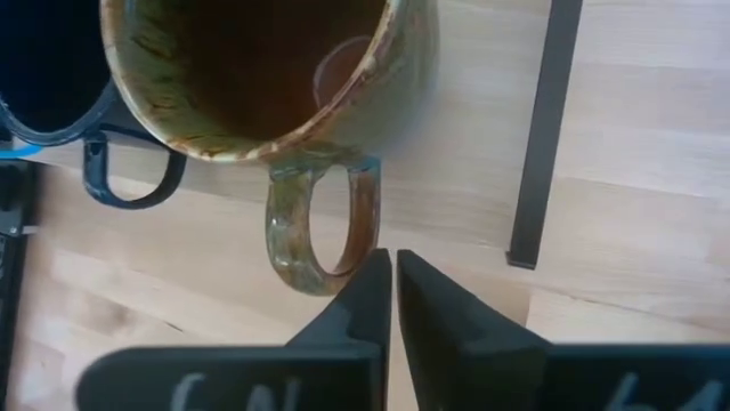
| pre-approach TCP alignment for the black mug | left: 176 mm / up: 42 mm |
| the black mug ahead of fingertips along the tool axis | 110 mm |
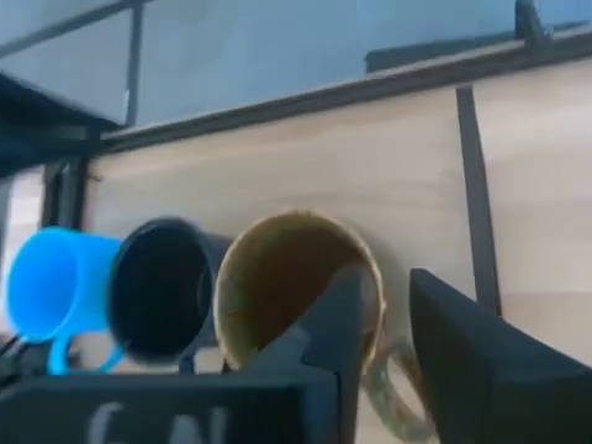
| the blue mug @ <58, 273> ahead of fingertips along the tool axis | 202 mm |
